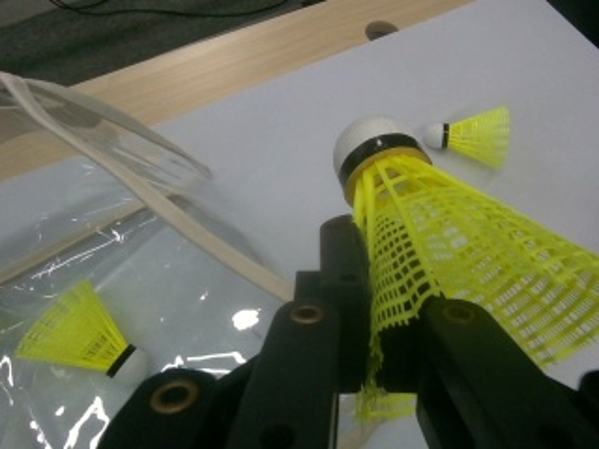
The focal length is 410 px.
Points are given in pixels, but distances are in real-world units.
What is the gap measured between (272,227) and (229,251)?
0.725 feet

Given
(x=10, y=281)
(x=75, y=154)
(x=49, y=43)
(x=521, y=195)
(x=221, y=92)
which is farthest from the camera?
(x=49, y=43)

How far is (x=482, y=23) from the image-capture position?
0.527 metres

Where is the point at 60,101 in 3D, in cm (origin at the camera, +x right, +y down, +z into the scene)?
(-12.9, -6.6, 22.4)

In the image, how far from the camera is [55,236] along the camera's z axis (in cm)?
34.8

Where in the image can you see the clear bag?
(156, 309)

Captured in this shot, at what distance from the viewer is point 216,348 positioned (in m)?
0.328

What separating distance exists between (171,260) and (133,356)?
0.279 ft

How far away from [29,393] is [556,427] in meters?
0.359

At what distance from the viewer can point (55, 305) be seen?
0.292 m

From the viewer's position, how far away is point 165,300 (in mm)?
340

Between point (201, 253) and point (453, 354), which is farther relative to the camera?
point (201, 253)

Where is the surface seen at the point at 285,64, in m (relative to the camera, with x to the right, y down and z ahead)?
(-0.016, -0.193, 0.487)

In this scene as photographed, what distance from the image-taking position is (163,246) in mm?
358

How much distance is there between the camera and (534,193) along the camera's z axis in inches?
16.75

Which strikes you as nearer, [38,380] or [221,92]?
[38,380]

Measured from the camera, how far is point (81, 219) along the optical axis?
35.6 cm

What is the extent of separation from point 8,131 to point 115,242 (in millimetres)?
118
